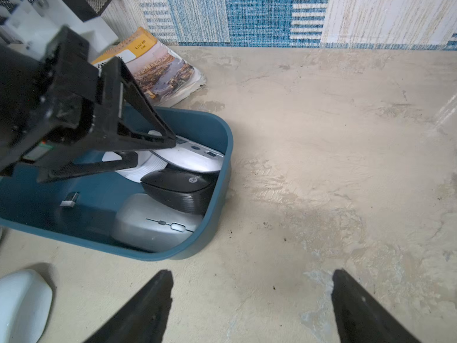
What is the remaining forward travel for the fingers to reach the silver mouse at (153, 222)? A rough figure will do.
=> 11 cm
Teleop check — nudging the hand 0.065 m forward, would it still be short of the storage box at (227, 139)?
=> yes
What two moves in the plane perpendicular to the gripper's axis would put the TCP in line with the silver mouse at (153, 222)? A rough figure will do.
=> left 11 cm, down 6 cm
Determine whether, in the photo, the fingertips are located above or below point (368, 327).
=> above
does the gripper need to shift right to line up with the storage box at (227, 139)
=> no
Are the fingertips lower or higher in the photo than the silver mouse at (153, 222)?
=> lower
